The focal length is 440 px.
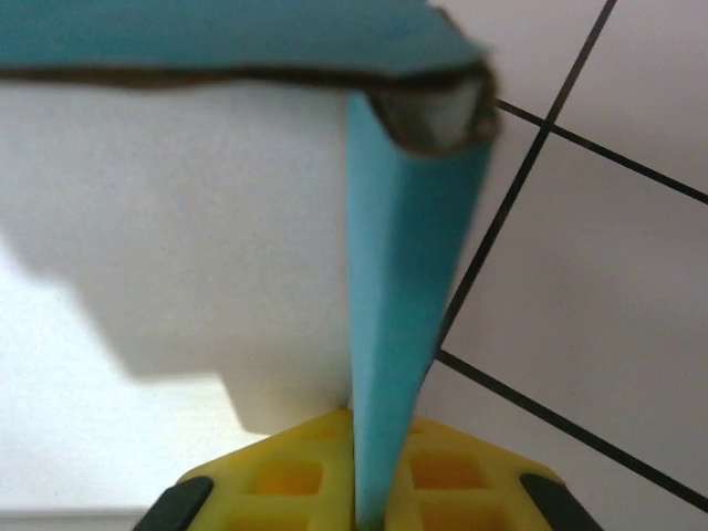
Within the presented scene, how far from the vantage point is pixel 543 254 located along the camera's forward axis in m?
0.152

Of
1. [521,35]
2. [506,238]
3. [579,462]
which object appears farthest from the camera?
[521,35]

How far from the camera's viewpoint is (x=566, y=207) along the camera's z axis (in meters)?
0.158

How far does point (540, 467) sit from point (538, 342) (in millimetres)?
84

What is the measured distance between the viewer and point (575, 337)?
5.63 inches

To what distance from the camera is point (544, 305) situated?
0.146 meters

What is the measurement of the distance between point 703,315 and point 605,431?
54mm

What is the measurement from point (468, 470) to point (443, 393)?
7.0 centimetres

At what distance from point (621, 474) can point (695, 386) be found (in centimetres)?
3.8

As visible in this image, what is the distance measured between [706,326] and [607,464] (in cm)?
5.9

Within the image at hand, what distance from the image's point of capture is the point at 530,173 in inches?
6.39

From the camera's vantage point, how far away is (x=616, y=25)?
0.185 metres

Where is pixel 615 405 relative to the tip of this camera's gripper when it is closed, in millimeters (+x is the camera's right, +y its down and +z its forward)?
(80, 8, 43)

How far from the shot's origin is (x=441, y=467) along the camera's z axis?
71 millimetres

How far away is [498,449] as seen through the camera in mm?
70

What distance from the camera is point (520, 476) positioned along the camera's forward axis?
0.203 feet

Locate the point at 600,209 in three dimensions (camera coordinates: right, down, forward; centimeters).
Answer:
(9.0, -2.2, 15.8)

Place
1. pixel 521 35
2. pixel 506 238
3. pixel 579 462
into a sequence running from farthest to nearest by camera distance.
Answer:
pixel 521 35
pixel 506 238
pixel 579 462

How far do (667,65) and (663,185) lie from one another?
57 millimetres

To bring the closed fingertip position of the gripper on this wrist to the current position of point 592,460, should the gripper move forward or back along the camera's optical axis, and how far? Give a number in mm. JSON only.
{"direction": "forward", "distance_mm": 38}

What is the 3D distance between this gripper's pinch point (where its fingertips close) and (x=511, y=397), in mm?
65

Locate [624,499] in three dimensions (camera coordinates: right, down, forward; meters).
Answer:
(0.080, 0.068, 0.128)

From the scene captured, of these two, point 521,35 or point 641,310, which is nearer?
point 641,310

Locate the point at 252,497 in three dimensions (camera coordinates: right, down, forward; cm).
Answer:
(-1.4, 3.1, 5.9)

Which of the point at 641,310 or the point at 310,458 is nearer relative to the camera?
the point at 310,458

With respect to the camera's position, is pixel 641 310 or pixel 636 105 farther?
pixel 636 105

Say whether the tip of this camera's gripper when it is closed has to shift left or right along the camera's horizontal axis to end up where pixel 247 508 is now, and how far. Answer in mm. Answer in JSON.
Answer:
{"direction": "left", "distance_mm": 16}
